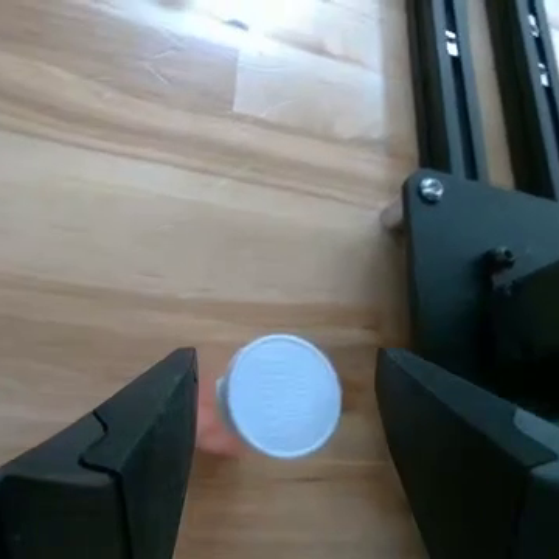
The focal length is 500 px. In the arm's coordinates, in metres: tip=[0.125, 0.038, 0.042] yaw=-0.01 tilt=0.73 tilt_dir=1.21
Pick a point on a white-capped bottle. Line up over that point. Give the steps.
White-capped bottle: at (281, 398)
Spot straight below the gripper: (291, 367)
Gap right in the image ≈ -0.003 m
Gap up in the image ≈ -0.007 m
Image right, in the arm's axes = (cos(yaw), sin(yaw)) = (cos(-0.01), sin(-0.01)) = (1.000, -0.010)
Image up, in the arm's axes = (-sin(yaw), cos(yaw)) = (0.010, 1.000)
Move = gap right × image right + gap up × image up = -0.003 × (1.000, -0.010) + (-0.007) × (0.010, 1.000) = (-0.003, -0.007) m
Target = tip + move = (0.125, 0.038) + (-0.003, -0.007) = (0.122, 0.031) m
Distance to move = √((-0.003)² + (-0.007)²) = 0.008 m
Already lined up (within 0.02 m)? 0.008 < 0.02, so yes
